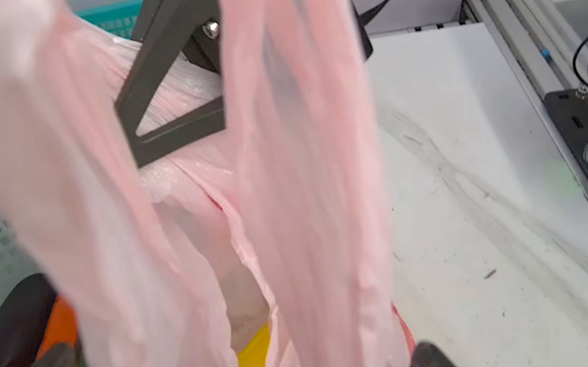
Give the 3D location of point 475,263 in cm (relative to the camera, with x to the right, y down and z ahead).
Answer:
(15.2, 6.0, 42.7)

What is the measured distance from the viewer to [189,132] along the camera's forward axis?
0.180 m

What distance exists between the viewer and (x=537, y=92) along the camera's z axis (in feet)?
1.767

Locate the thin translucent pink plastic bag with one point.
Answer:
(28,45)

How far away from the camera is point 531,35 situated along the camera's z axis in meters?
0.588

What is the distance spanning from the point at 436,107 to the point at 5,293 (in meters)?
0.474

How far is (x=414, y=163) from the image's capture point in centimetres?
49.2

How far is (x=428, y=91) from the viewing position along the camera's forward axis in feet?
1.803

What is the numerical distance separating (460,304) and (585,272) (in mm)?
106

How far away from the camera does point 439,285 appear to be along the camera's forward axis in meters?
0.419

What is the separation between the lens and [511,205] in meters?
0.456

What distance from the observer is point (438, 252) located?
0.436m

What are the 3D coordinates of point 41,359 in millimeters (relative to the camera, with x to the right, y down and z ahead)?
(-49, 31, 89)
